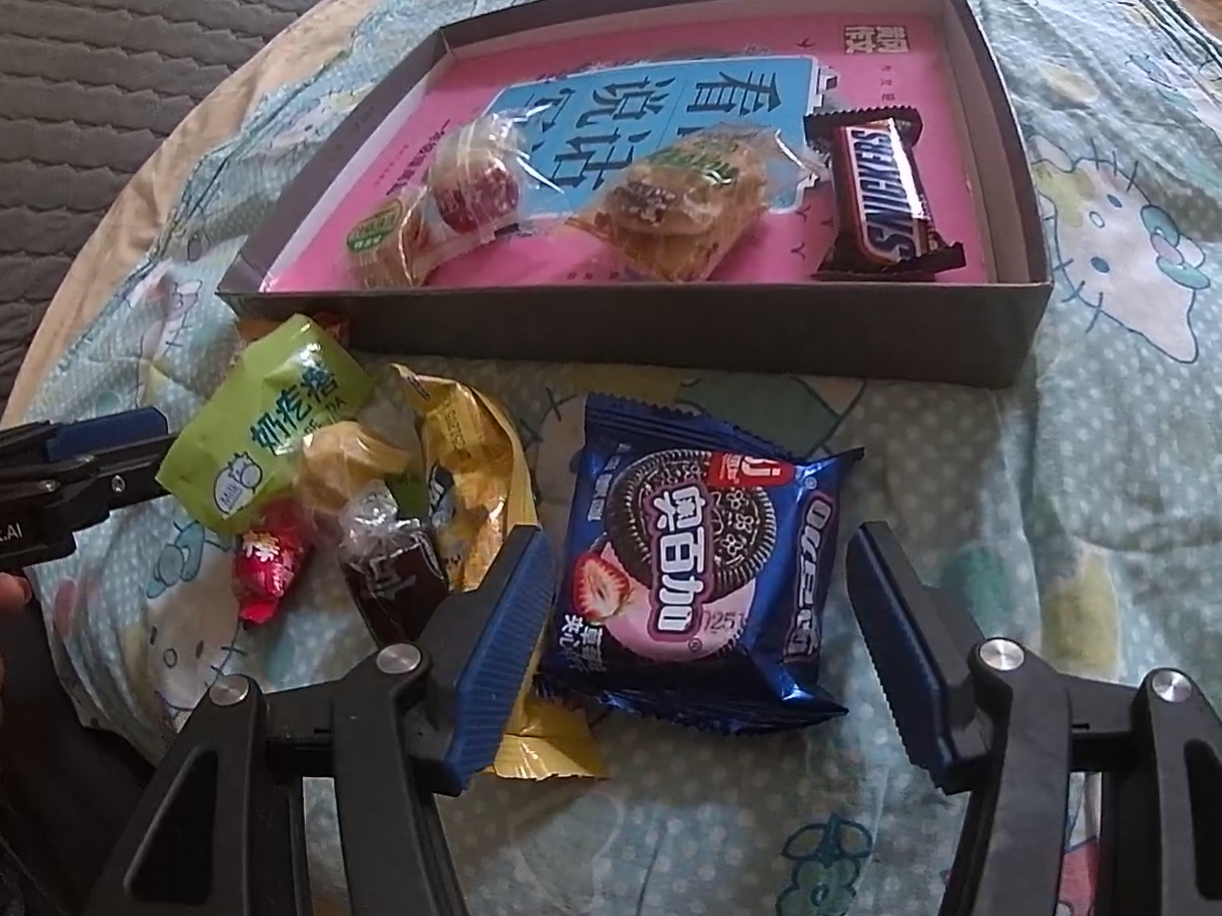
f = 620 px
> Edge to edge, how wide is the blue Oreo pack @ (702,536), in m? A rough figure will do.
approximately 0.06 meters
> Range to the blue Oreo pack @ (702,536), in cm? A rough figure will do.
approximately 12 centimeters
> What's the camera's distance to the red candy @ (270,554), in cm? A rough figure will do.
approximately 14 centimeters
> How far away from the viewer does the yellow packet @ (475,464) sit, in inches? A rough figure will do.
approximately 6 inches
